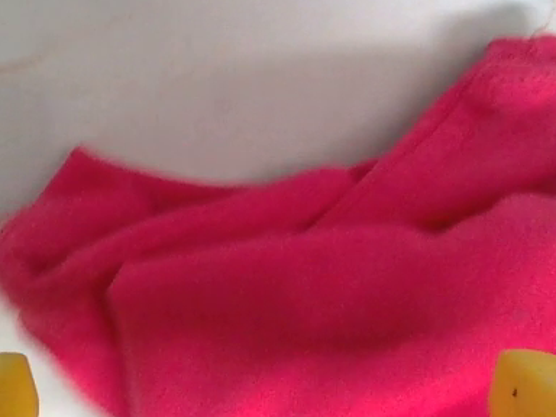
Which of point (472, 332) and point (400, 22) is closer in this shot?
point (472, 332)

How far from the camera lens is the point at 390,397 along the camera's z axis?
0.119m

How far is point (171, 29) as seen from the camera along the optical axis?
0.123 metres

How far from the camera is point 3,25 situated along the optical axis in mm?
107

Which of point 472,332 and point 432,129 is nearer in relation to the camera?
point 472,332

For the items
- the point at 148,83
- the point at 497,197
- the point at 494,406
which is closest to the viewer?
the point at 494,406

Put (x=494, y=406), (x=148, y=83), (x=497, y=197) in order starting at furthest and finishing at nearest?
(x=497, y=197) > (x=148, y=83) > (x=494, y=406)

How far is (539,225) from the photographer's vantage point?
13.0cm

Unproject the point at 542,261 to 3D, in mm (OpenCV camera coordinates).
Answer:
(58, 11, 128)

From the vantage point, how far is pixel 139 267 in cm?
11.4

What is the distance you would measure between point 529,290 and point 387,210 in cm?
3.5

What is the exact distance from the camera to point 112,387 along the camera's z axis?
11.3 cm

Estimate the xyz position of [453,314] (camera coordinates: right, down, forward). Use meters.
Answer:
(0.037, 0.022, 0.124)

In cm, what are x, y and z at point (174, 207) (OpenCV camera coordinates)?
(-2.3, 0.0, 12.5)

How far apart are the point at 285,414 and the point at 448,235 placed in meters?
0.054

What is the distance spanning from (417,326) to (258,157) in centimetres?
5.2

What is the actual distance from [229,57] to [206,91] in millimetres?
10

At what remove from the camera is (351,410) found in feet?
0.383

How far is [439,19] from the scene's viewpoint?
15.9 cm

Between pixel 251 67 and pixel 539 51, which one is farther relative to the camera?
pixel 539 51

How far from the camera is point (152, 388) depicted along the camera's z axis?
110mm

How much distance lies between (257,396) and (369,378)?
0.076ft

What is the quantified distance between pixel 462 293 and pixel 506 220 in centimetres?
2.1
